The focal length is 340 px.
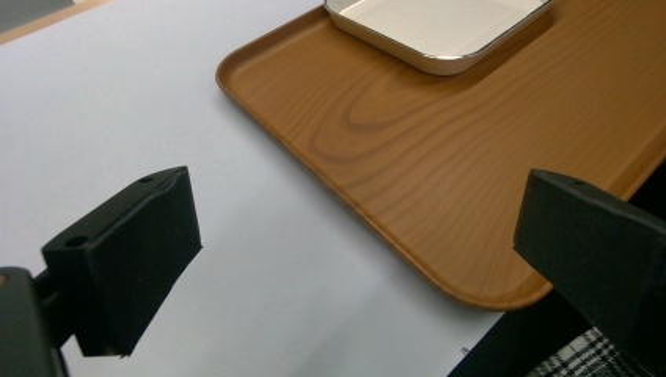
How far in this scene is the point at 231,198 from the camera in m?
0.207

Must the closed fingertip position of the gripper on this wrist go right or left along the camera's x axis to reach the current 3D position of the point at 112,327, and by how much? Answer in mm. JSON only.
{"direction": "left", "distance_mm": 52}

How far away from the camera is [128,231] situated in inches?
2.69

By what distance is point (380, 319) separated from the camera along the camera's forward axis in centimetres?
15.6

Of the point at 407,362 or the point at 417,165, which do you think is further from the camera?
the point at 417,165

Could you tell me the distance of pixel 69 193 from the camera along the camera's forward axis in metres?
0.223

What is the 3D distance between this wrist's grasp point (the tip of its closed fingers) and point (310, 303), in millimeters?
78

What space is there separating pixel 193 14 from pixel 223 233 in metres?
0.272

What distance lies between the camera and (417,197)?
189mm

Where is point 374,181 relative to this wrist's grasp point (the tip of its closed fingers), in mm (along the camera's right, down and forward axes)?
(14, -6, 87)

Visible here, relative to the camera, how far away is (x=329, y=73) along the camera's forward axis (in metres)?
0.261

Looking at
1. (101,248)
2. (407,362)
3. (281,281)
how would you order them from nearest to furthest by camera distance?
(101,248), (407,362), (281,281)

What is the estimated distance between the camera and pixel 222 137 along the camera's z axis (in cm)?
23.9

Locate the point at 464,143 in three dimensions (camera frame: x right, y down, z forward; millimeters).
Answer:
(80, -27, 207)

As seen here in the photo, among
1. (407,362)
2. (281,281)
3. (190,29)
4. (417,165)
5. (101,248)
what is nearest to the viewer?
(101,248)

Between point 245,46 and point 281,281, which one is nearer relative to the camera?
point 281,281

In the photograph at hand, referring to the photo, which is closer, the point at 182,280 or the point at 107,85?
the point at 182,280

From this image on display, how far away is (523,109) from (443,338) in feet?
0.509

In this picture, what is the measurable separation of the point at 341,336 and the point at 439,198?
88 millimetres

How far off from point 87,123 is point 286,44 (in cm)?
17.1

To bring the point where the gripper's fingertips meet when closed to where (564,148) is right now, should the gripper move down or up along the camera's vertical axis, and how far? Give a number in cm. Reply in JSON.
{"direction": "up", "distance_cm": 2.5}

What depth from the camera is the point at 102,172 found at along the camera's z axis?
0.762 feet

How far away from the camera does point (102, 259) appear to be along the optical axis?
0.202 ft

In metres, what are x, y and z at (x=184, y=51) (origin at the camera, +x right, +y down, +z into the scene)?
(-0.137, -0.127, 0.313)

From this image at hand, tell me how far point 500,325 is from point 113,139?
0.275 m

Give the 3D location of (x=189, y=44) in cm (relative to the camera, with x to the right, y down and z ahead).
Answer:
(-13.5, -13.5, 31.8)

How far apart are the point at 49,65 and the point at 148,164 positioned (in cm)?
19.9
